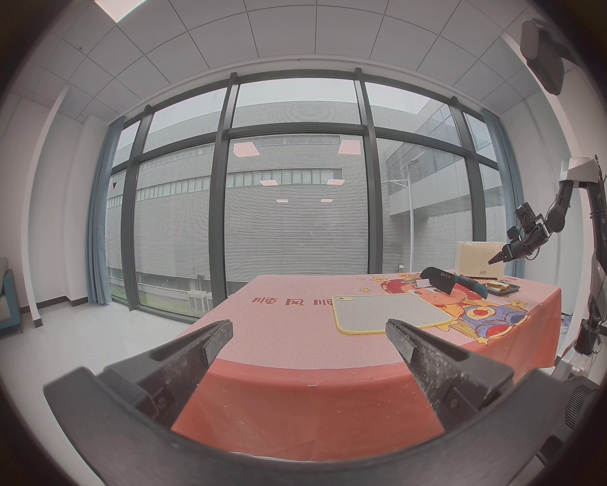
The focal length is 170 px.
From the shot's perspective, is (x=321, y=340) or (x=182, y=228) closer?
(x=321, y=340)

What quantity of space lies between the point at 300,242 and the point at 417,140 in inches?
66.14

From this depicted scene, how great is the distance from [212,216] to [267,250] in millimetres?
607

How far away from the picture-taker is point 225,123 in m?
1.392

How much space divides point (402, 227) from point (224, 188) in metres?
1.805

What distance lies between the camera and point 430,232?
1467 mm

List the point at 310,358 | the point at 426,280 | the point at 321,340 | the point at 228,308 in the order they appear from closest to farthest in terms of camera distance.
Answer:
the point at 310,358 < the point at 321,340 < the point at 228,308 < the point at 426,280

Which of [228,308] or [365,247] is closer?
[228,308]

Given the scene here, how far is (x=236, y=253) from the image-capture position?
1563 millimetres

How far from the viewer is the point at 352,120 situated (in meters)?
1.476

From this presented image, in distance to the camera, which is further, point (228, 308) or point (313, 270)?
point (313, 270)

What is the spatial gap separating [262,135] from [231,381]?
6.153 ft

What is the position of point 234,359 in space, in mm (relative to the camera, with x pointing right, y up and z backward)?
(-101, -175, -204)

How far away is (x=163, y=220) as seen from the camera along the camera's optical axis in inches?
61.44

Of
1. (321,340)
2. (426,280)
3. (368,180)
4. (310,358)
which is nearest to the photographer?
(310,358)

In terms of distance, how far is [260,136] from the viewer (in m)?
1.510

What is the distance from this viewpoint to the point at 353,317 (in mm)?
338

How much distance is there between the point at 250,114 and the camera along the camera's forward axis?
1.503 meters

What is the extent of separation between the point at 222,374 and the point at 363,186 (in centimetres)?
166.7

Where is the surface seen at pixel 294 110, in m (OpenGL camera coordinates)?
(-0.091, 1.406, -1.489)

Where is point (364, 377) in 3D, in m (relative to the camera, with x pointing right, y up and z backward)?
(0.080, -0.176, -0.170)

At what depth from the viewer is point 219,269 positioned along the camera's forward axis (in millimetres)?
1469

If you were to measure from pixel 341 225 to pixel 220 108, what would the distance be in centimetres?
190.9
